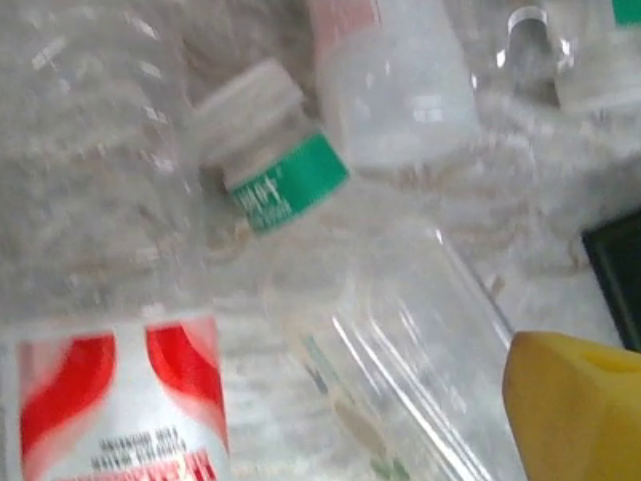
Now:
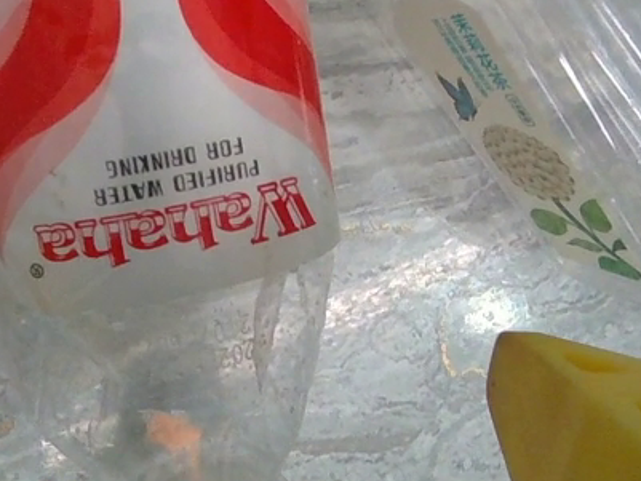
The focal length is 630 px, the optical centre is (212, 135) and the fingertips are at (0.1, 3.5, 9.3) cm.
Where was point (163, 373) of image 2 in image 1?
out of view
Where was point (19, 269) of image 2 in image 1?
out of view
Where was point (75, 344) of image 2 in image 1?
out of view
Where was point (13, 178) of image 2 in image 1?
[45, 451]
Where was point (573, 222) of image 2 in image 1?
[391, 471]
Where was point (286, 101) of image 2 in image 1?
[203, 405]
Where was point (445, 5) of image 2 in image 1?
[302, 330]
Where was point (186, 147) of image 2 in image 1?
[144, 433]
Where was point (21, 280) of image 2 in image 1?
out of view
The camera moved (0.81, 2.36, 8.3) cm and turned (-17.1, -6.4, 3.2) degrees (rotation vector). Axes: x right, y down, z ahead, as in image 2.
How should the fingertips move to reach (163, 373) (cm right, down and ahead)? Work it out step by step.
Match in image 1: out of view, so can't triangulate
Estimated depth ≈ 9.5 cm
Right of the camera = (x - centre x) × depth / focal length = (163 - 212) × 9.5 / 630 = -0.7 cm
Down from the camera = (y - centre y) × depth / focal length = (373 - 135) × 9.5 / 630 = 3.6 cm
Offset = (right, down, depth) - fingertips = (-0.7, 3.6, 9.5) - (0.1, 3.5, 9.3) = (-0.8, 0.1, 0.2) cm
Between the fingers? yes
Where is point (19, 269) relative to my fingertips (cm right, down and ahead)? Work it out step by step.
Match in image 1: out of view, so can't triangulate
Estimated depth ≈ 8.8 cm
Right of the camera = (x - centre x) × depth / focal length = (19 - 212) × 8.8 / 630 = -2.7 cm
Down from the camera = (y - centre y) × depth / focal length = (269 - 135) × 8.8 / 630 = 1.9 cm
Offset = (right, down, depth) - fingertips = (-2.7, 1.9, 8.8) - (0.1, 3.5, 9.3) = (-2.8, -1.6, -0.5) cm
Between the fingers? maybe
